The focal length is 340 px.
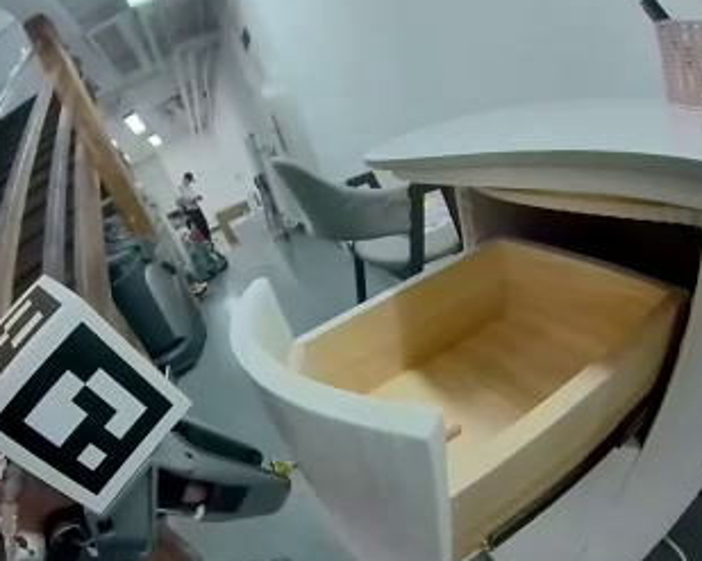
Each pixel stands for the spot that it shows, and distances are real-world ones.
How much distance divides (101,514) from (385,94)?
5.240ft

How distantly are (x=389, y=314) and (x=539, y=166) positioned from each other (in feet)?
0.715

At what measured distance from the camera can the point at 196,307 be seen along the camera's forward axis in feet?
6.787

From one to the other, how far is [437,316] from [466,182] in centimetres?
19.6

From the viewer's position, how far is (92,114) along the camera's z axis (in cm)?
184.0

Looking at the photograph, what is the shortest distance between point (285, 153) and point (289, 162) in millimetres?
2568

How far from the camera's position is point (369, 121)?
1647 millimetres

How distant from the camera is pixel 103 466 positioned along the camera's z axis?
0.321ft

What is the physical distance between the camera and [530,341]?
0.402 meters

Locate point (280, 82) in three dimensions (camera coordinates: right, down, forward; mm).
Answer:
(-451, -1476, 2497)

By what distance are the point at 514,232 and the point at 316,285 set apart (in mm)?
1887

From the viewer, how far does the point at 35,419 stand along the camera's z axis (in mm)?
83

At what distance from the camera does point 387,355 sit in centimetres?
38.3

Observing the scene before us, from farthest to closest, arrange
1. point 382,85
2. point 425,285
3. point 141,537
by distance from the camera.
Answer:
point 382,85 > point 425,285 > point 141,537

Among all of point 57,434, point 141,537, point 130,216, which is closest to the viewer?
point 57,434

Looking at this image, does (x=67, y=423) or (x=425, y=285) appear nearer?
(x=67, y=423)

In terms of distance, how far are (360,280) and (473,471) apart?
1.276m

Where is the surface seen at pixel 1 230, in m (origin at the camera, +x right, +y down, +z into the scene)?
(-0.862, -0.201, 0.630)

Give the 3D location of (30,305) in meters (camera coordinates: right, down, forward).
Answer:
(-0.136, 0.001, 0.111)

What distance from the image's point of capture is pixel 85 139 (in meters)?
1.827

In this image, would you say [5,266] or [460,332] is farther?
[5,266]

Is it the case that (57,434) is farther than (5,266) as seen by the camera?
No

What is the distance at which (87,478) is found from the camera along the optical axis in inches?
3.62
